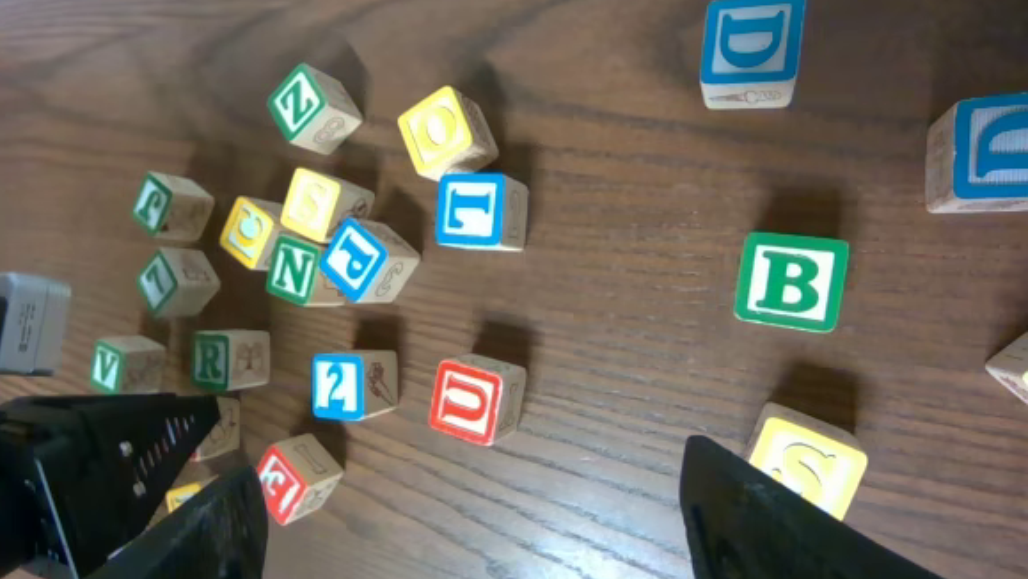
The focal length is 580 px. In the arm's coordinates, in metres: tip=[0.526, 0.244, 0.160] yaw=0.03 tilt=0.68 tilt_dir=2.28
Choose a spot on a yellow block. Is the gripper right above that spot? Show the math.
Yellow block: pixel (801, 457)
Where the gripper would land: (632, 400)
Error right in the picture ~ 0.059 m
Error up in the picture ~ -0.013 m
Picture right, in the arm's axes = (cos(yaw), sin(yaw)) = (cos(0.03), sin(0.03)) = (1.000, 0.030)
Picture up, in the arm's axes = (-sin(yaw), cos(yaw)) = (-0.030, 1.000)
Move = error right * picture right + error up * picture up = 0.059 * (1.000, 0.030) + (-0.013) * (-0.030, 1.000) = (0.059, -0.011) m
Goal = tip + move = (0.526, 0.244) + (0.059, -0.011) = (0.585, 0.233) m
Length of the move = sqrt(0.059**2 + (-0.011)**2) = 0.060 m
Lined up (within 0.02 m)? 0.060 >= 0.02, so no
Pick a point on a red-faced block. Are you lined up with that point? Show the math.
Red-faced block: pixel (300, 469)
Where the gripper would land: (632, 400)
Error right in the picture ~ -0.155 m
Error up in the picture ~ -0.040 m
Picture right, in the arm's axes = (cos(yaw), sin(yaw)) = (cos(0.03), sin(0.03)) = (1.000, 0.030)
Picture up, in the arm's axes = (-sin(yaw), cos(yaw)) = (-0.030, 1.000)
Move = error right * picture right + error up * picture up = -0.155 * (1.000, 0.030) + (-0.040) * (-0.030, 1.000) = (-0.154, -0.045) m
Goal = tip + move = (0.526, 0.244) + (-0.154, -0.045) = (0.372, 0.199) m
Length of the move = sqrt((-0.154)**2 + (-0.045)**2) = 0.160 m
Lined up (within 0.02 m)? 0.160 >= 0.02, so no
